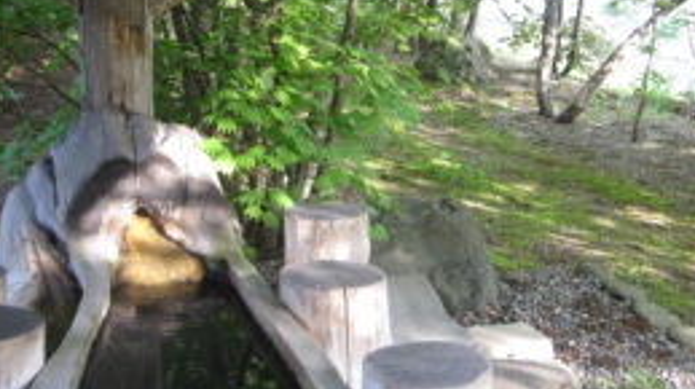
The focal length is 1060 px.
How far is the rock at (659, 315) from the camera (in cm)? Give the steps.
Edges: (633, 301), (678, 327)
Actual size ≈ 28.7 cm
Apparent size = √((678 − 633)² + (327 − 301)²) = 52 px
Distance = focal length × actual size / apparent size = 1060 × 28.7 / 52 = 585.0 cm
